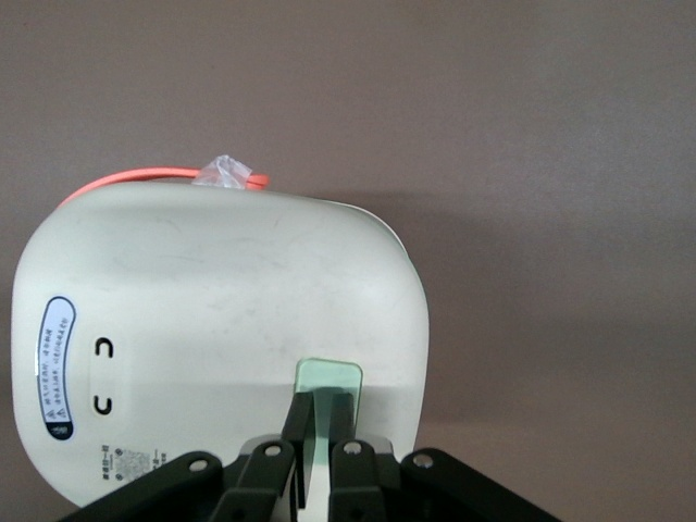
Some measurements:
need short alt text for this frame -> Black gripper at a white rounded plastic device
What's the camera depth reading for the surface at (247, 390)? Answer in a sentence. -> The surface at (247, 390) lies at roughly 16.4 centimeters from the camera.
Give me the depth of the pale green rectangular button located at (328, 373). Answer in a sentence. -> From the viewpoint of this photo, the pale green rectangular button located at (328, 373) is 15.9 centimeters away.
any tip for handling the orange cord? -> Keep the fingers clear of it so it doesn't get snagged or pulled.
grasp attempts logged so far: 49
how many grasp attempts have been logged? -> 49 attempts
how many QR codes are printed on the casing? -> one
